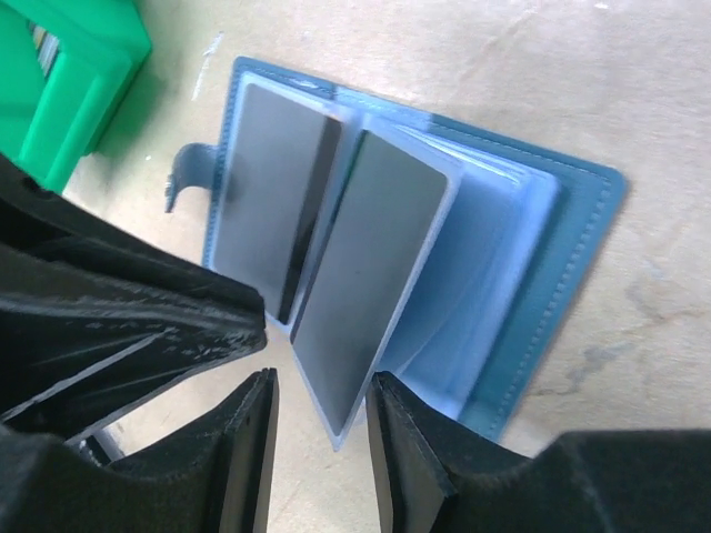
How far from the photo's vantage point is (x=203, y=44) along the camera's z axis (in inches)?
8.81

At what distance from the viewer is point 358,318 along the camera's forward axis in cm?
15.5

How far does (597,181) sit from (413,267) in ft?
0.171

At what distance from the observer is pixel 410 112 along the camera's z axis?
0.529 feet

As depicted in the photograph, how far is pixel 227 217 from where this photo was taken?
216mm

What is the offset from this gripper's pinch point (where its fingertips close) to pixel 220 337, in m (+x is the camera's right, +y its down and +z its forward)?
(-0.033, -0.006, 0.005)

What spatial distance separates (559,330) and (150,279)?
12.3 centimetres

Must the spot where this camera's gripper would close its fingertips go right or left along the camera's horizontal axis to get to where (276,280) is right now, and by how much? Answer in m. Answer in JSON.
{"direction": "left", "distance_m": 0.023}

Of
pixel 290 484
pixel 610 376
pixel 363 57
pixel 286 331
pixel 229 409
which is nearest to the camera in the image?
pixel 229 409

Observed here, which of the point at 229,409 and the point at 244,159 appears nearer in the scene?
the point at 229,409

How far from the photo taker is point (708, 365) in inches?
4.75

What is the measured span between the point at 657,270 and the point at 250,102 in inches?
6.11

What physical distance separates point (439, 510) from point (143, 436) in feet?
1.000

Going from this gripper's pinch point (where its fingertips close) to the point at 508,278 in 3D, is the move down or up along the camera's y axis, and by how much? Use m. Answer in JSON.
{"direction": "up", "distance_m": 0.025}

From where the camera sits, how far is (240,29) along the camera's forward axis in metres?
0.207

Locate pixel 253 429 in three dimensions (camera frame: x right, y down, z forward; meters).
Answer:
(-0.022, 0.035, 0.102)

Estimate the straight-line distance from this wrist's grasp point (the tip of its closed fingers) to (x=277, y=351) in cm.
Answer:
7.5

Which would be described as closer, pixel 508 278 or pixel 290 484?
pixel 508 278

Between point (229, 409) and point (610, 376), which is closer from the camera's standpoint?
point (229, 409)

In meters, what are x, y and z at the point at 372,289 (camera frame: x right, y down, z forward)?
(0.005, 0.007, 0.148)

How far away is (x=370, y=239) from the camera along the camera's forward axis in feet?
0.496

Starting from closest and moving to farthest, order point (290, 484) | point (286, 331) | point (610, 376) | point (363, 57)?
point (610, 376)
point (363, 57)
point (286, 331)
point (290, 484)

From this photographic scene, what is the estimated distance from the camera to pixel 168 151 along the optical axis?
0.253 metres

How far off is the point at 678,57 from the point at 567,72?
24 mm

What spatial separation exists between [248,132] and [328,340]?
94 mm

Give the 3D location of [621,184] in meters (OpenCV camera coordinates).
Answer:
(0.068, -0.021, 0.126)

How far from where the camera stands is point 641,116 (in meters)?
0.123
